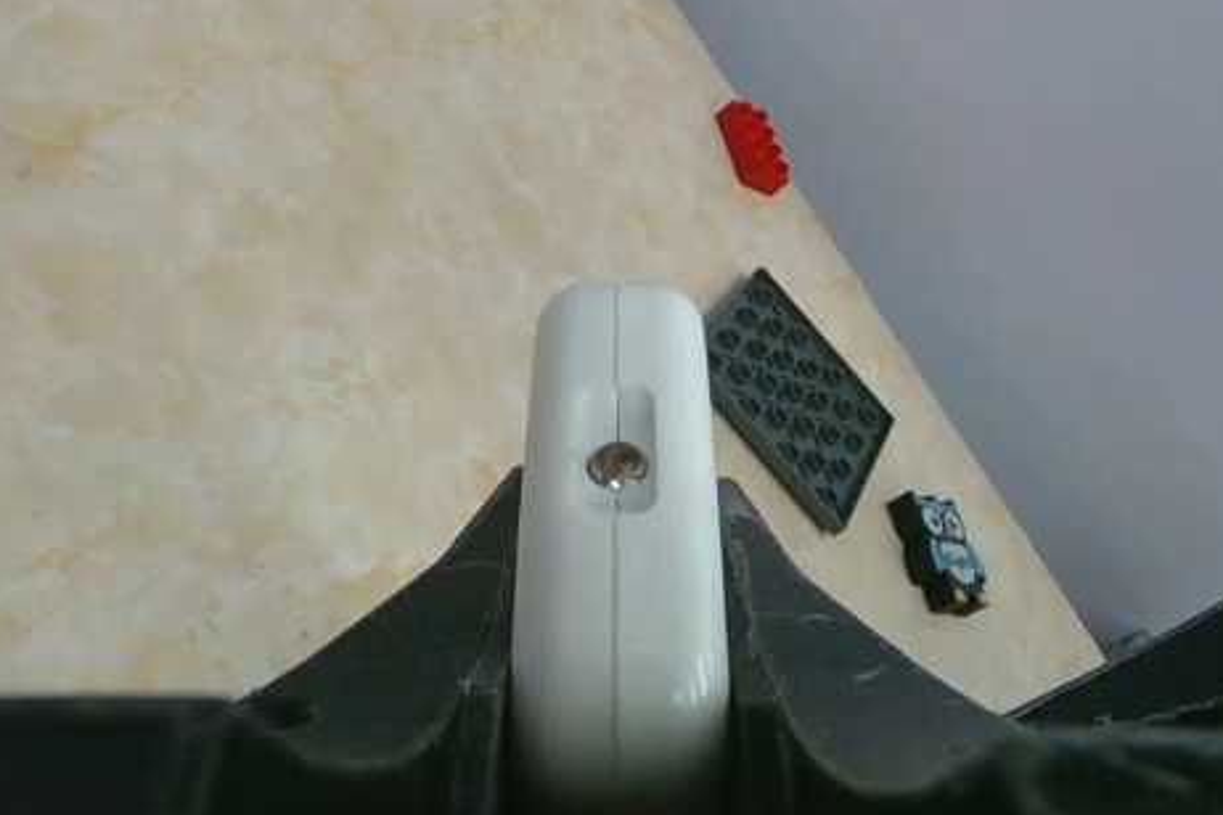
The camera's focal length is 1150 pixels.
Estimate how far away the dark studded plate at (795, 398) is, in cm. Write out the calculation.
True span ≈ 13.1 cm
Opposite edges: (715, 308), (864, 481)
Apparent span = √((864 - 715)² + (481 - 308)²) = 228 px
Distance from the camera = focal length × true span / apparent span = 1150 × 13.1 / 228 = 66.1 cm
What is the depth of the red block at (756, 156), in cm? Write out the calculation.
True span ≈ 6.9 cm
Opposite edges: (737, 102), (770, 194)
Apparent span = √((770 - 737)² + (194 - 102)²) = 98 px
Distance from the camera = focal length × true span / apparent span = 1150 × 6.9 / 98 = 81.0 cm
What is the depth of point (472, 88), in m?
0.617
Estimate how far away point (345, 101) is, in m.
0.538
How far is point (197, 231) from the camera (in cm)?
43.5
